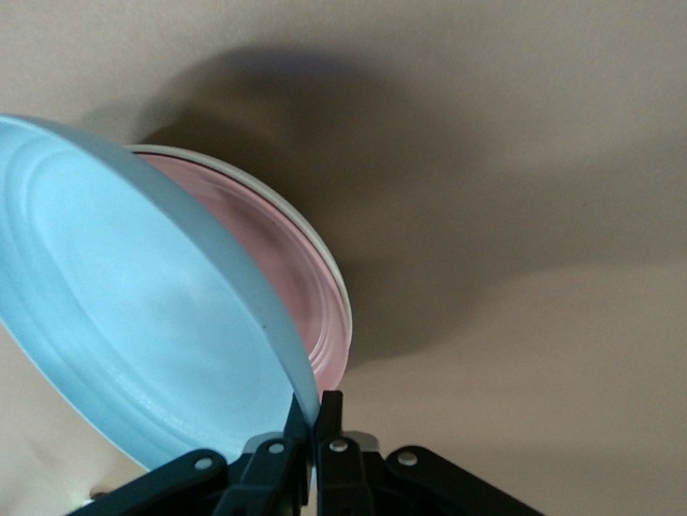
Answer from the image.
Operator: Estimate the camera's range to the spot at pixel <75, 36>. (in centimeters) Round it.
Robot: Approximately 19 centimeters.
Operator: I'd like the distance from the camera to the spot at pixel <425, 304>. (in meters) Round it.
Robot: Looks like 0.24 meters.
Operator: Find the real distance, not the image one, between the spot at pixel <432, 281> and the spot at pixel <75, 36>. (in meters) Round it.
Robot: About 0.21 meters apart.
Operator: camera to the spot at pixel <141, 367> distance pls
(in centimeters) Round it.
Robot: Its depth is about 22 centimeters.
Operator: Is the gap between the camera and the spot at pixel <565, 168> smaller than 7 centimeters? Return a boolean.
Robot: false
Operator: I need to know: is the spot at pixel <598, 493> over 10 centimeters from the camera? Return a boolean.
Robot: true
